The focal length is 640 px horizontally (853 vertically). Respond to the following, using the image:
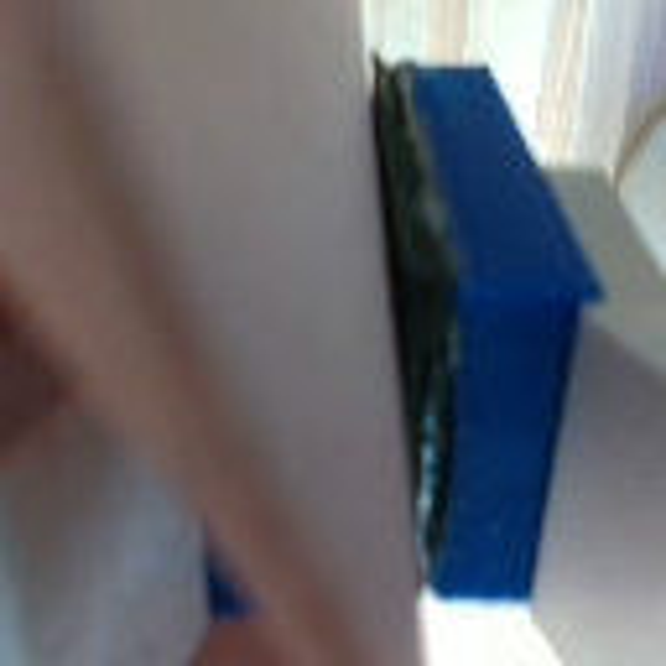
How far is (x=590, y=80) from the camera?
54.0cm

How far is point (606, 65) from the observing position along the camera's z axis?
1.765ft

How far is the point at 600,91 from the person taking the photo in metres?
0.542

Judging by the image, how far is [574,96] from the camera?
54.1cm

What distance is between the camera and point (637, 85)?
1.785ft

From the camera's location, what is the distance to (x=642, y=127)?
0.552m

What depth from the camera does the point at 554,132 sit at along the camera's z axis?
546mm

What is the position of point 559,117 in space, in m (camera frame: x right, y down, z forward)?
(0.189, -0.135, 0.544)

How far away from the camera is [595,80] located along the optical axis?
1.772 feet

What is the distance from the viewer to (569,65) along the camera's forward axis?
53.5cm
